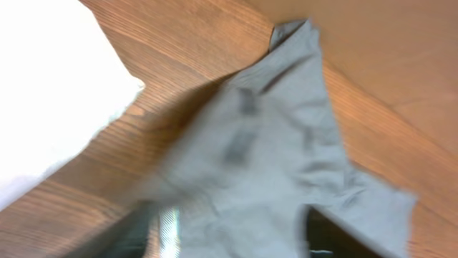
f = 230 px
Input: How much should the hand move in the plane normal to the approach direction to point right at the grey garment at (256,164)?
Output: 1.7 in right, 5.7 in down
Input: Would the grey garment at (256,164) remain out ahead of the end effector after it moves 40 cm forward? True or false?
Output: false
